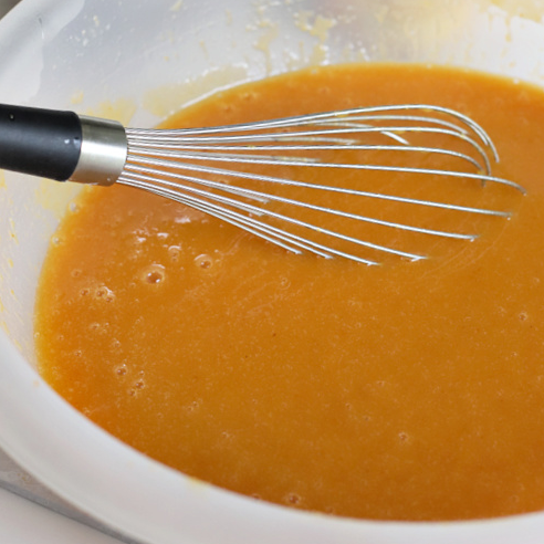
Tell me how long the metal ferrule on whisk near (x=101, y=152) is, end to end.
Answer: around 2.2 centimeters
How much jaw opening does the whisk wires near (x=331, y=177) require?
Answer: around 5.7 centimeters
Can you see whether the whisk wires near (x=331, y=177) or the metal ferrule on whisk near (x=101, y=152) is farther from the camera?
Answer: the whisk wires
